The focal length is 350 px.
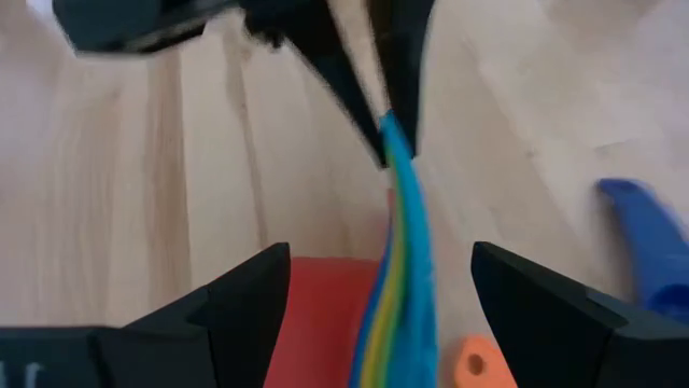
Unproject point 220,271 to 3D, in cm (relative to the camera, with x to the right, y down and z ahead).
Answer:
(-7.3, 4.4, 20.2)

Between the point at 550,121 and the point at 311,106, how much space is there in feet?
0.58

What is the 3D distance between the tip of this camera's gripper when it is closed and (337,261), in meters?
0.10

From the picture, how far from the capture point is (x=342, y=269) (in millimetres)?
200

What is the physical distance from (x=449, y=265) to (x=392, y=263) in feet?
0.31

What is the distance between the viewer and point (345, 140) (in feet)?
0.81

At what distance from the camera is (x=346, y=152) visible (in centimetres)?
24.2

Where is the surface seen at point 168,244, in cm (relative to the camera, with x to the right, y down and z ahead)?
(-10.7, 2.9, 20.9)

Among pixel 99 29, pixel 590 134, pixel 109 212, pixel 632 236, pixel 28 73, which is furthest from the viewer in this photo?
pixel 28 73

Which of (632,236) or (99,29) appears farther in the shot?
(632,236)

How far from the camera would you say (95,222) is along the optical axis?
21.6 centimetres

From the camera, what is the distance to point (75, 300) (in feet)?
0.64

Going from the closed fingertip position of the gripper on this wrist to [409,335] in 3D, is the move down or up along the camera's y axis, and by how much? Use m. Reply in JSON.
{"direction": "down", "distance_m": 0.029}

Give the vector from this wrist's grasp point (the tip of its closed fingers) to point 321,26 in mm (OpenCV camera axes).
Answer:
(-19, -77, 10)

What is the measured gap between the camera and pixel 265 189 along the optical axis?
0.23 metres

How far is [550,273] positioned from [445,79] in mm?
226

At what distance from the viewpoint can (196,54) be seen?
0.29 meters

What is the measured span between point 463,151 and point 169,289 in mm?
207

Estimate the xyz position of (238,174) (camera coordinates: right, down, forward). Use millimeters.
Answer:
(-72, -15, 233)

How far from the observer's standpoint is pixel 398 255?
0.397 feet

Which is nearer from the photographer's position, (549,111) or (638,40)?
(549,111)

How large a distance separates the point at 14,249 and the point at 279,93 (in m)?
0.20

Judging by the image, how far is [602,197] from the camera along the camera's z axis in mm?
227

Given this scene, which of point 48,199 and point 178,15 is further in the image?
point 48,199

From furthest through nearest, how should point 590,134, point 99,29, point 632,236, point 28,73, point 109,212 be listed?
point 28,73 > point 590,134 > point 109,212 > point 632,236 > point 99,29

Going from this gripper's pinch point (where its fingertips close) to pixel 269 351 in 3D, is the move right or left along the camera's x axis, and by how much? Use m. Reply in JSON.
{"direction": "left", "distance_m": 0.030}
